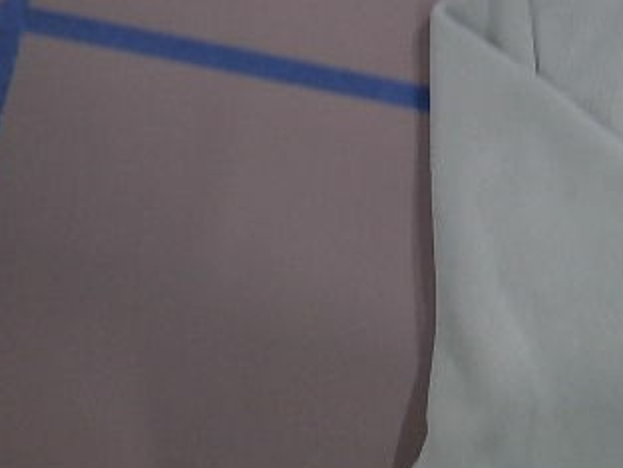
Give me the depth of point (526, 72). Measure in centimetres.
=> ~35.5 centimetres
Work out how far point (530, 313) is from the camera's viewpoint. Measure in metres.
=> ~0.332 metres
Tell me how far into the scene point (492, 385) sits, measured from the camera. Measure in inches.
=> ~12.8 inches
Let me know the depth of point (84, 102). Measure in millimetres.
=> ~355 millimetres
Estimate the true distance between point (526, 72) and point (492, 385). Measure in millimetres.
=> ~121 millimetres
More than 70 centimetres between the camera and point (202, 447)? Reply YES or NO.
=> NO
